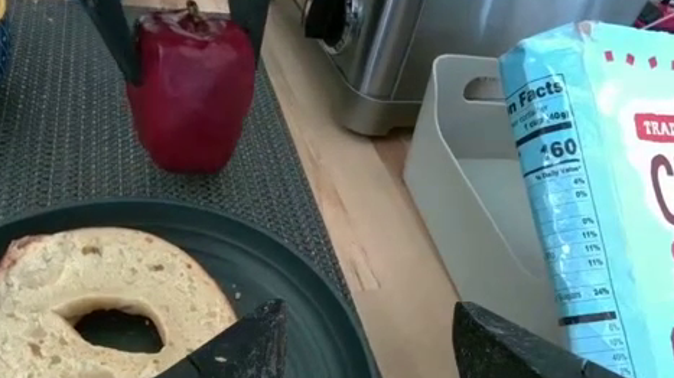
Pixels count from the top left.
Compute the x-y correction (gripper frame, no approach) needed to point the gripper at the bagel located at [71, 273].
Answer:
11.7 cm left / 2.4 cm down
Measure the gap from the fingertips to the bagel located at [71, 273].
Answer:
14.3 cm
